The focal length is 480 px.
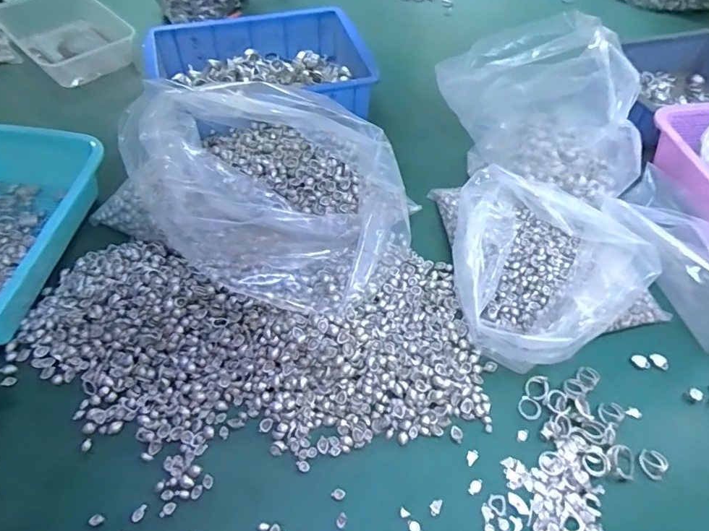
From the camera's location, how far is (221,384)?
461mm

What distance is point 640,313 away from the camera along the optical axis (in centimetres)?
49.9

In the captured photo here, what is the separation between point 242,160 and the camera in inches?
21.13

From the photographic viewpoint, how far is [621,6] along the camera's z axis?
90.7 centimetres

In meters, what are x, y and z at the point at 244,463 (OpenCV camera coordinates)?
(-0.096, 0.171, 0.427)

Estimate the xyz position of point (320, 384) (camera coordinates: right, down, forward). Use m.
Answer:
(-0.032, 0.110, 0.453)

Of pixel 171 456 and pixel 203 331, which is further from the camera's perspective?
pixel 203 331

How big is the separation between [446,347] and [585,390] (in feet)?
0.45

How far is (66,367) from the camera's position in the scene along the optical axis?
0.48 meters

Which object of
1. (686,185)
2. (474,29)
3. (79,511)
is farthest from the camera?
(474,29)

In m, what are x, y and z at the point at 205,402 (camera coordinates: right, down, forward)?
(-0.138, 0.126, 0.453)

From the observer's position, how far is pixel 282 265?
49.9 centimetres

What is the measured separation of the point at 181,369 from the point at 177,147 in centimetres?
21.7

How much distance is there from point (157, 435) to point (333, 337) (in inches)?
6.97

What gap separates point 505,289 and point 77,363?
435 mm

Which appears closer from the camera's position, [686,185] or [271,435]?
[271,435]

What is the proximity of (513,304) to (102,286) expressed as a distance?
0.42 m

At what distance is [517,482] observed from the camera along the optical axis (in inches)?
16.46

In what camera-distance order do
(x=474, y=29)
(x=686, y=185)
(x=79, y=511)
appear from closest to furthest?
(x=79, y=511)
(x=686, y=185)
(x=474, y=29)

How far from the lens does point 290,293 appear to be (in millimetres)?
476

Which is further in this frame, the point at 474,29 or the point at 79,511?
the point at 474,29

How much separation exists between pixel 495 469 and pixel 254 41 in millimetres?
643

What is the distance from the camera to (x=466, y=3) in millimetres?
883
